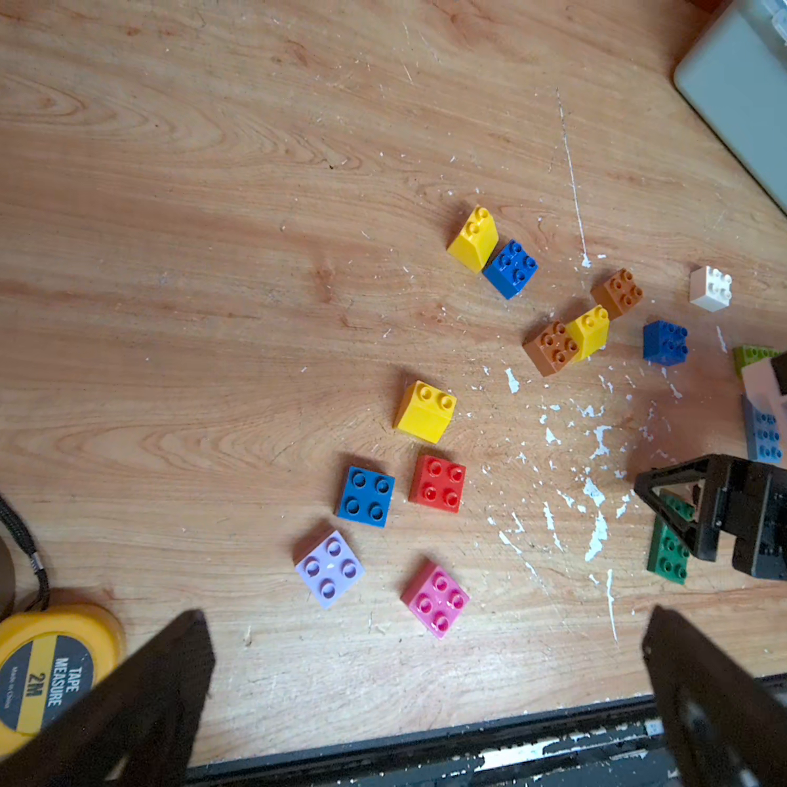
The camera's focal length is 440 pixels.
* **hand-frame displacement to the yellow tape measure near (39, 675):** Left: 190 millimeters, down: 132 millimeters, forward: 70 millimeters.
